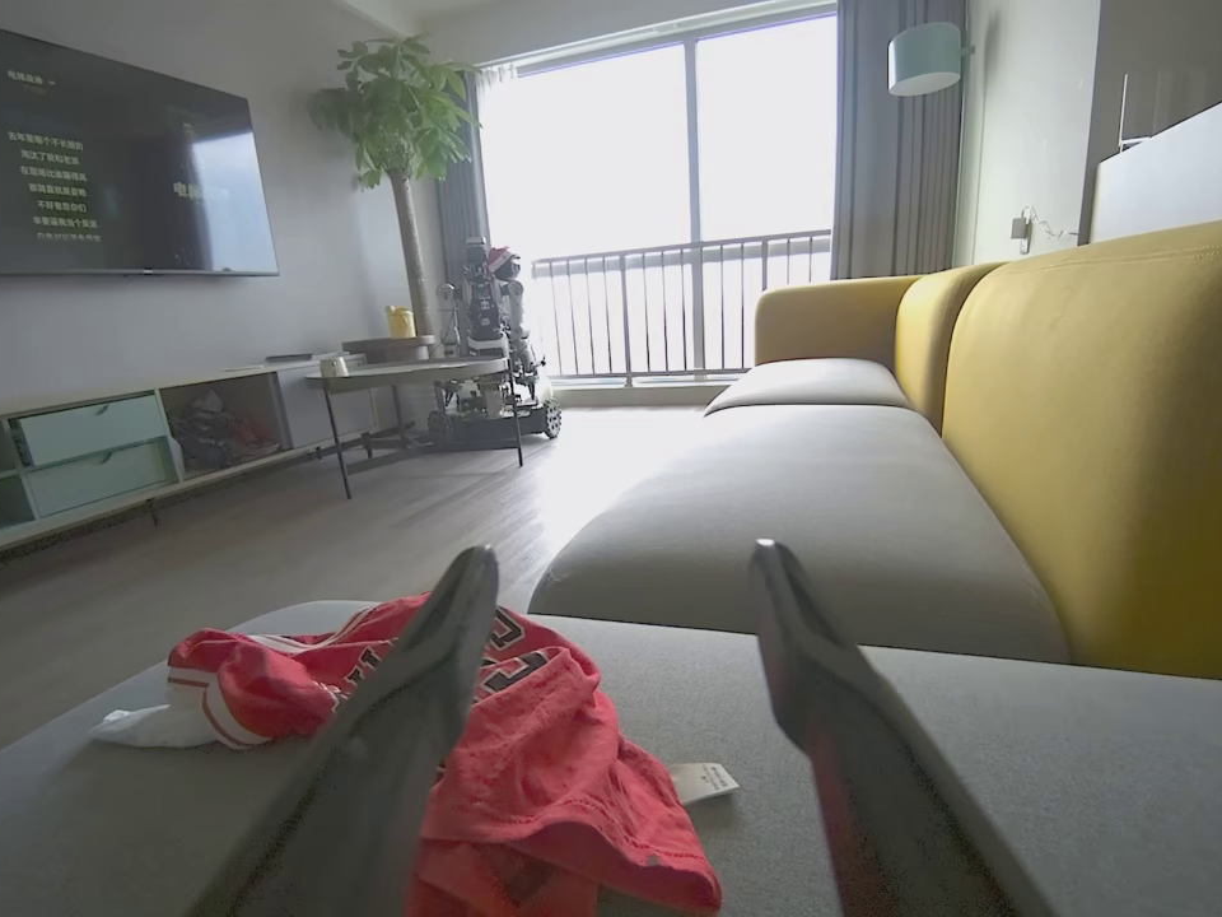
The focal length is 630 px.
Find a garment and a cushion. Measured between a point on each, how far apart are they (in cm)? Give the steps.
Garment: pixel (558, 819), depth ≈ 24.7 cm
Cushion: pixel (773, 386), depth ≈ 186.0 cm
Gap in the image plane ≈ 60.1 cm
Depth gap = 186.0 − 24.7 = 161.3 cm
Total distance = √(gap in the image plane² + depth gap²) = √(60.1² + 161.3²) = 172.1 cm
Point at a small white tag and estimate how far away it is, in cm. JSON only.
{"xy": [705, 781], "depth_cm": 32.8}
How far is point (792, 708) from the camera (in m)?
0.081
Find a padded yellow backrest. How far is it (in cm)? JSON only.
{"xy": [1186, 383], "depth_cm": 46.8}
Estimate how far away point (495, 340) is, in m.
2.873
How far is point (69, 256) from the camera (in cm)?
192.6
